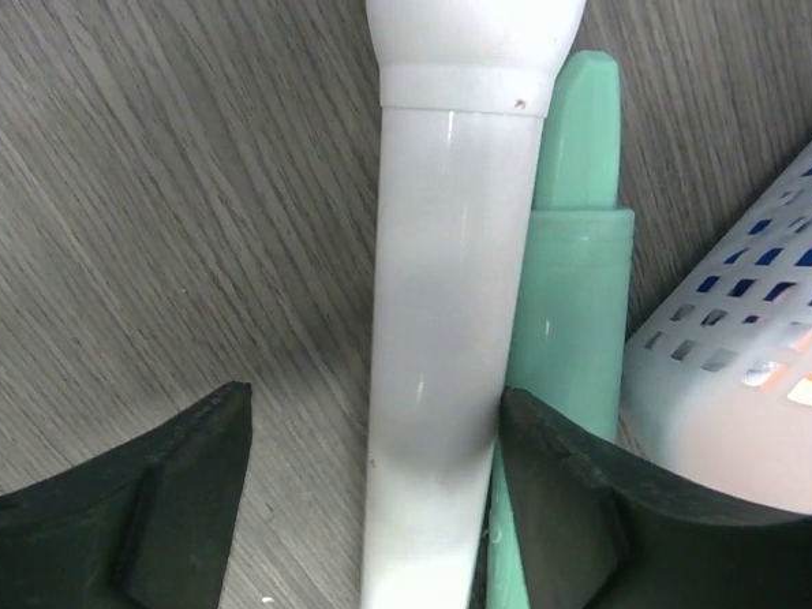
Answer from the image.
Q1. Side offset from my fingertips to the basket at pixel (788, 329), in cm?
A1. 9.0 cm to the right

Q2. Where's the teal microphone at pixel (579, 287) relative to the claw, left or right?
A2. right

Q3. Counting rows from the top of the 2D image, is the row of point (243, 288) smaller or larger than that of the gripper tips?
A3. smaller

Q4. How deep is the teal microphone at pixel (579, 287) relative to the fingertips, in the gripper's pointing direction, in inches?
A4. 0.6 in

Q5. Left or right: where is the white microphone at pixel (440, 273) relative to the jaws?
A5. right

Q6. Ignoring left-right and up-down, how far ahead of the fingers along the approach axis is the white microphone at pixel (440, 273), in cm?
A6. 0.9 cm

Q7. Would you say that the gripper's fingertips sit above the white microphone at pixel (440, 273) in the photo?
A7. no

